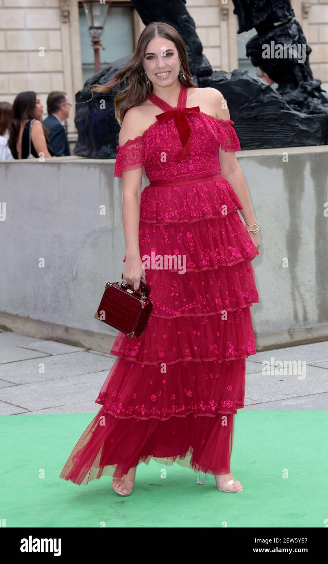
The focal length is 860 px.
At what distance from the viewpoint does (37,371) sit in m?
6.20

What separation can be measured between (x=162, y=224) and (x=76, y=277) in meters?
3.43

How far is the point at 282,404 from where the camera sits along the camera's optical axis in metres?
5.11

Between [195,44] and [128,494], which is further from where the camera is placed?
[195,44]

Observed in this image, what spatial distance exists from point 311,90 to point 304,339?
2486 millimetres

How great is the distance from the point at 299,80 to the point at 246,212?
14.6 feet

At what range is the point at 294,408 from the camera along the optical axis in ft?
16.5

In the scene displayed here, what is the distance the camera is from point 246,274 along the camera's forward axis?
3.66 metres

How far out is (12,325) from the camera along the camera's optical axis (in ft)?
25.7

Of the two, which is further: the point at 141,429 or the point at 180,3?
the point at 180,3

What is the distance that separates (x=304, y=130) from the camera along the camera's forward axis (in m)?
7.28

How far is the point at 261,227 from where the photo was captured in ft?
20.9

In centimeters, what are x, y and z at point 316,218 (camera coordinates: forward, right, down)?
(659, 116, -48)

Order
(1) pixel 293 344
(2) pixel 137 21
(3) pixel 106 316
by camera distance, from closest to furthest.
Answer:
(3) pixel 106 316 < (1) pixel 293 344 < (2) pixel 137 21

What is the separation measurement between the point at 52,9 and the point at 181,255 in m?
17.2

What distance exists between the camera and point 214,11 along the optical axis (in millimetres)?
20562

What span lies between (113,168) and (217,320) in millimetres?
3004

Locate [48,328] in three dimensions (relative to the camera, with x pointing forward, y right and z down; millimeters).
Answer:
(7328, -979, 391)

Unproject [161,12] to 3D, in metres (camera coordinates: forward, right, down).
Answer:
(7.39, -0.02, -2.30)

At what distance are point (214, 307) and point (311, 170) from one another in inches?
128

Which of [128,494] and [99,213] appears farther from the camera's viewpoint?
[99,213]

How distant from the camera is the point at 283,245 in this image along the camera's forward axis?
6.48 m

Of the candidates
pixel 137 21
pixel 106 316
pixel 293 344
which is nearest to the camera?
pixel 106 316
